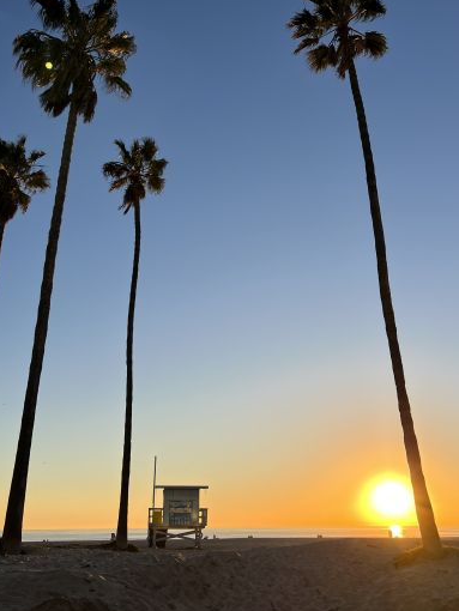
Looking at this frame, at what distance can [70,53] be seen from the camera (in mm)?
25311

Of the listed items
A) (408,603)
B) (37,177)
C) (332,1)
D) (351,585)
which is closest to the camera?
(408,603)

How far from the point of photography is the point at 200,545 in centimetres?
3109

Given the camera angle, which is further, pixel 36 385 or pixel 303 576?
pixel 36 385

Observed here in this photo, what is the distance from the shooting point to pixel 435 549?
1647 cm

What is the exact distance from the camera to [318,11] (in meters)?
23.0

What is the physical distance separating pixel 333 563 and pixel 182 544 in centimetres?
2298

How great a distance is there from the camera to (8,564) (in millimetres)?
15418

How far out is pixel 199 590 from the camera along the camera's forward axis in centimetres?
1603

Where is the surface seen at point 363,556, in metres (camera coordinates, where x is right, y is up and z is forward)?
(3.92, -7.31, 18.18)

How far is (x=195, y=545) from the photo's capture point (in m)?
29.8

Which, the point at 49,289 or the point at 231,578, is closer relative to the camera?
the point at 231,578

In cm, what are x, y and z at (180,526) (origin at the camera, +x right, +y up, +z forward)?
(-242, -1084, 3043)

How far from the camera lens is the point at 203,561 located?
1778cm

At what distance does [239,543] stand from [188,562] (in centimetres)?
1704

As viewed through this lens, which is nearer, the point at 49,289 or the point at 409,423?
the point at 409,423

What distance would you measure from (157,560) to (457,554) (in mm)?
8042

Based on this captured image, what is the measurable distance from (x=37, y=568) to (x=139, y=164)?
23.3 metres

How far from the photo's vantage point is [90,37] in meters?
25.6

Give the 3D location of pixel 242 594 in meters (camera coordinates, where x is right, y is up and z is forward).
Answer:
(0.34, -7.48, 16.15)

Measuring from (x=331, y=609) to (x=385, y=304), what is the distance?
8703mm

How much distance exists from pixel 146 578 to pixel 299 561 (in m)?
4.95

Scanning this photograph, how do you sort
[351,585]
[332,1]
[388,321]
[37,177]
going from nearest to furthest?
1. [351,585]
2. [388,321]
3. [332,1]
4. [37,177]
